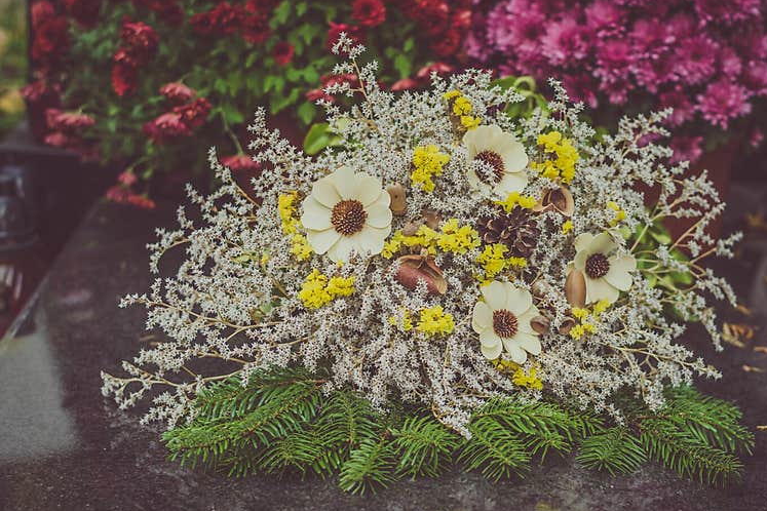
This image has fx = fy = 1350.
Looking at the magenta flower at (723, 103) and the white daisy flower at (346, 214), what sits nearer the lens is the white daisy flower.
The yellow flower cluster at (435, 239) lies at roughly 992 millimetres from the camera.
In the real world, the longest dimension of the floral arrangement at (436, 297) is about 456 millimetres.
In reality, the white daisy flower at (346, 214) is 67 millimetres wide.
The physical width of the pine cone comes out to 48 millimetres.
